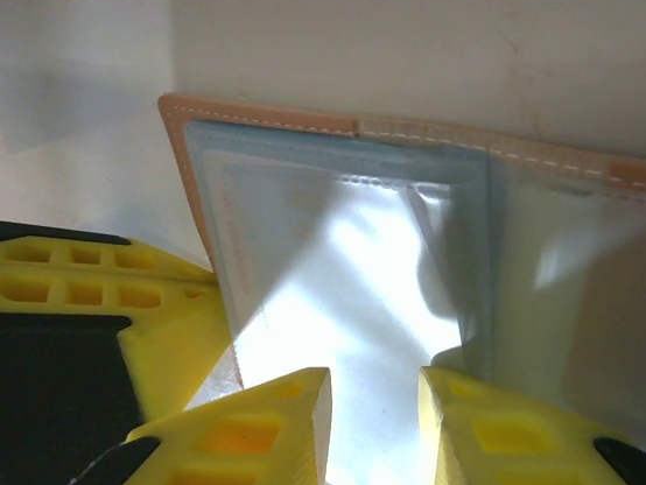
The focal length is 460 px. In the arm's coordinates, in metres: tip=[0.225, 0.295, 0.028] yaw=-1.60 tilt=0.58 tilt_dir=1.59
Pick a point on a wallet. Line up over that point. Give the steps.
Wallet: at (381, 248)
Where the gripper would land: (394, 369)
Error right in the image: about -0.004 m
Error up in the image: about 0.030 m
Image right, in the arm's axes = (cos(yaw), sin(yaw)) = (cos(-1.60), sin(-1.60)) = (-0.029, -1.000)
Image up, in the arm's axes = (-sin(yaw), cos(yaw)) = (1.000, -0.029)
Move = error right * image right + error up * image up = -0.004 * (-0.029, -1.000) + 0.030 * (1.000, -0.029) = (0.030, 0.003) m
Goal = tip + move = (0.225, 0.295) + (0.030, 0.003) = (0.255, 0.298) m
Length of the move = sqrt(0.030^2 + 0.003^2) = 0.030 m
Already lined up (within 0.02 m)? 0.030 >= 0.02, so no
